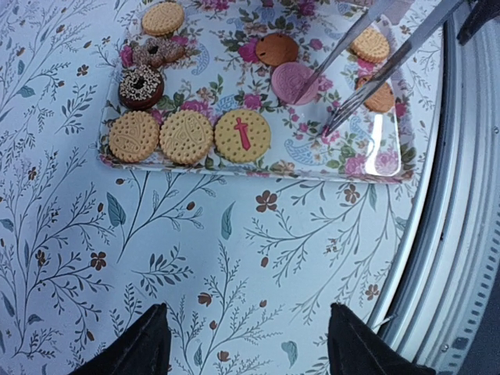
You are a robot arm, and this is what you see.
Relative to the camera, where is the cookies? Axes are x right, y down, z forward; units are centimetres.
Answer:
(-5.2, -4.0, 21.8)
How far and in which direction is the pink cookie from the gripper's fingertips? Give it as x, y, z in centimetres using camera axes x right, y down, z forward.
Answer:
(4.2, -14.9, 14.2)
